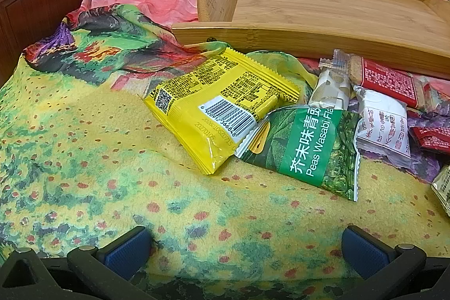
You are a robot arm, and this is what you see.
In terms of distance from the viewer, the bamboo tray at [303, 12] is, compared with the nut packet at [305, 144], farther.
The nut packet at [305, 144] lies, in relation to the yellow packet at [213, 105], on the right side of it in the image.
With the camera unmoved, the horizontal direction the bamboo tray at [303, 12] must move in to be centred is left.
Vertical direction of the bamboo tray at [303, 12] from the nut packet at [305, 144] in the frame: up
The depth of the yellow packet at [213, 105] relative to the bamboo tray at [303, 12], from the camera's perspective: closer.
